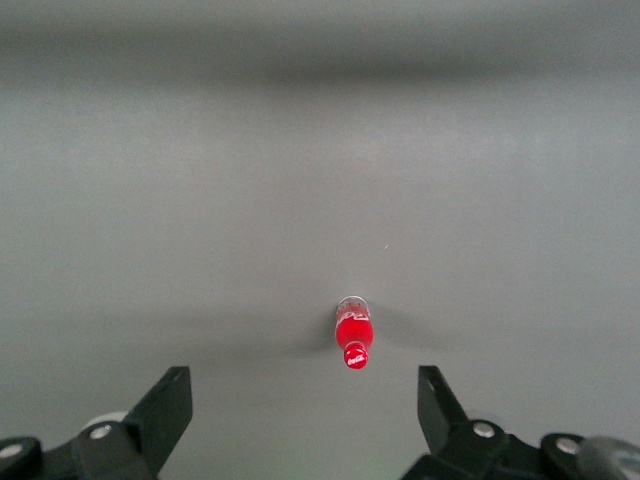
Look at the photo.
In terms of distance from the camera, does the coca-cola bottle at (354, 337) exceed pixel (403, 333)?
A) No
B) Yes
A)
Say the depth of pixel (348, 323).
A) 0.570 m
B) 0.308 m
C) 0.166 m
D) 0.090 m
A)
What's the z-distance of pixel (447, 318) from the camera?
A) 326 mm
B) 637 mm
B)
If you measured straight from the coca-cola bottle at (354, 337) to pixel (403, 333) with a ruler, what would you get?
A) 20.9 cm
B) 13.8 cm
B)
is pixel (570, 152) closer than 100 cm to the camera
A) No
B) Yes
B)
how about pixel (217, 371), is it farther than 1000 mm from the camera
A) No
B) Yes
A)
